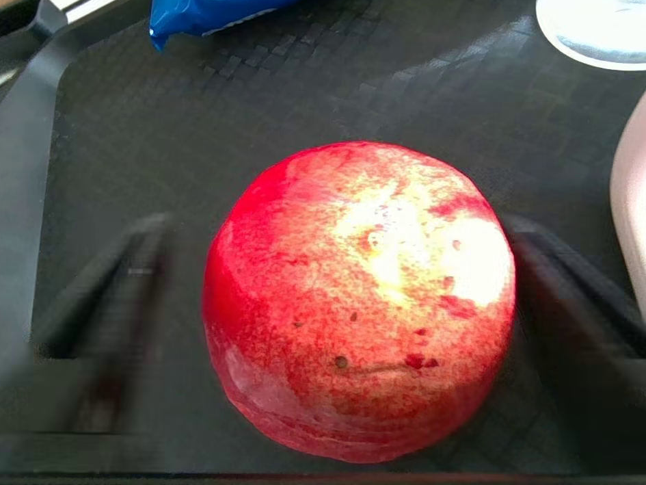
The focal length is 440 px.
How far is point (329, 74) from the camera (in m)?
0.20
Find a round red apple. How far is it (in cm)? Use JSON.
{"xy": [358, 308], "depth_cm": 8.2}
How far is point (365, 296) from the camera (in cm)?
8.3
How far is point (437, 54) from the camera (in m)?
0.18
